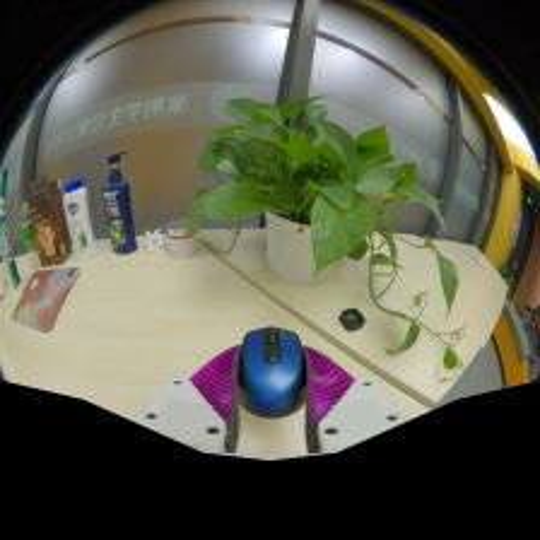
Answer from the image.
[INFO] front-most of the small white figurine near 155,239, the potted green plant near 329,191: the potted green plant
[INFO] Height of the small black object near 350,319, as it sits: 0.9in
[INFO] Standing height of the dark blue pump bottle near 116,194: 7.0in
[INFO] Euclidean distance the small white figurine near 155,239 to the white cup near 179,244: 3.4in
